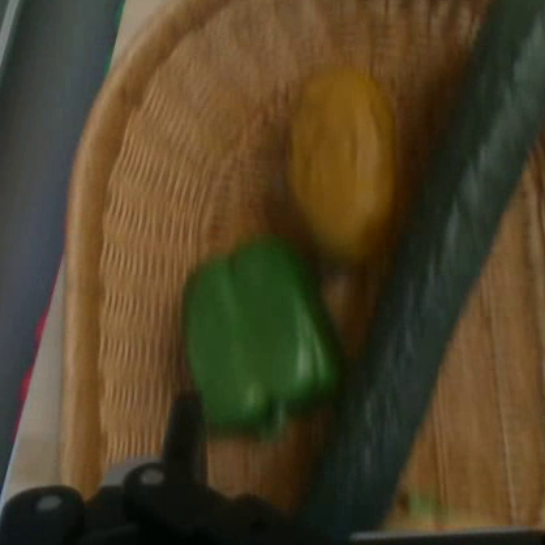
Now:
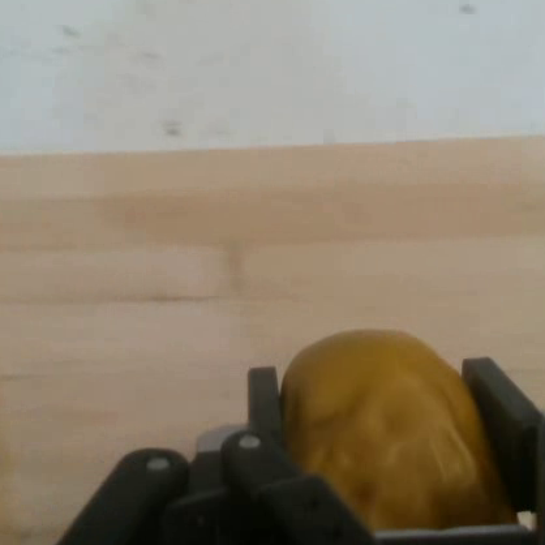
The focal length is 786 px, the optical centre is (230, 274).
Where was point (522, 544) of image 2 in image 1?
on the gripper
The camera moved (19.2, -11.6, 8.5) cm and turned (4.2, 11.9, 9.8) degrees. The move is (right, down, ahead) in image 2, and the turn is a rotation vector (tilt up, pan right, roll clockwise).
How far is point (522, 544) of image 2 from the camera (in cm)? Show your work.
Same point in image 1: it moves with the camera, so can't triangulate
Depth ≈ 11.0 cm
